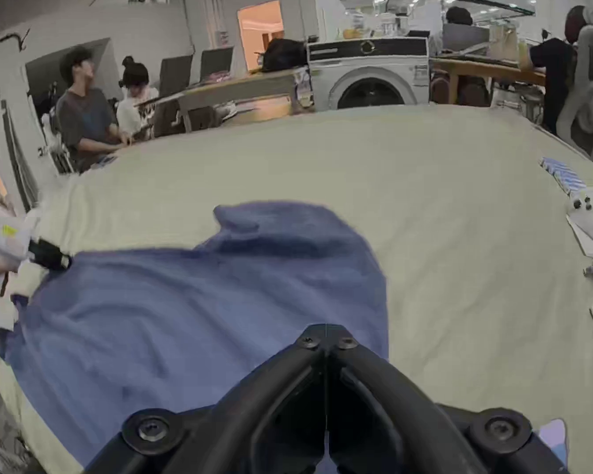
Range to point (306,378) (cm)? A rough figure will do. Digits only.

8

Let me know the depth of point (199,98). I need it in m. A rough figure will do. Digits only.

1.19

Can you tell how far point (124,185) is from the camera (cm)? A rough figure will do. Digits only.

62

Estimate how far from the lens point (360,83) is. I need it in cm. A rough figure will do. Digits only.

104

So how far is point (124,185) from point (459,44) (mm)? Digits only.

1670

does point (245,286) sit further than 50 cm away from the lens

no

